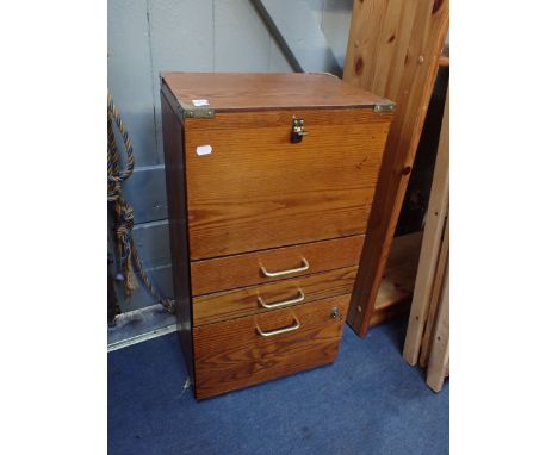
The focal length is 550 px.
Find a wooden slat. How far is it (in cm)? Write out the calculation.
Pixel: (429, 242)
Opposite edges: (410, 363), (448, 92)
Size in pixels = √((448 - 410)² + (363 - 92)²) = 274 px
True size ≈ 73.3 cm
Depth = focal length · true size / size in pixels = 550 · 73.3 / 274 = 147.1 cm
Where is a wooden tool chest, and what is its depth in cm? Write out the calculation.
Pixel: (266, 218)
Opposite edges: (247, 385), (280, 75)
Size in pixels = √((280 - 247)² + (385 - 75)²) = 312 px
True size ≈ 68.4 cm
Depth = focal length · true size / size in pixels = 550 · 68.4 / 312 = 120.6 cm
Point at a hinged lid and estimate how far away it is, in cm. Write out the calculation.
Pixel: (261, 92)
Opposite edges: (161, 87), (392, 104)
Size in pixels = √((392 - 161)² + (104 - 87)²) = 232 px
True size ≈ 49.1 cm
Depth = focal length · true size / size in pixels = 550 · 49.1 / 232 = 116.4 cm
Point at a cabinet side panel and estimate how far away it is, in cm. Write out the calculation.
Pixel: (178, 225)
Opposite edges: (161, 92), (192, 380)
Size in pixels = √((192 - 161)² + (380 - 92)²) = 290 px
True size ≈ 66.1 cm
Depth = focal length · true size / size in pixels = 550 · 66.1 / 290 = 125.4 cm
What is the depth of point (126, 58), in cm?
134.4
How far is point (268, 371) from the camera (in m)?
1.481
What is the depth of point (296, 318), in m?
1.393
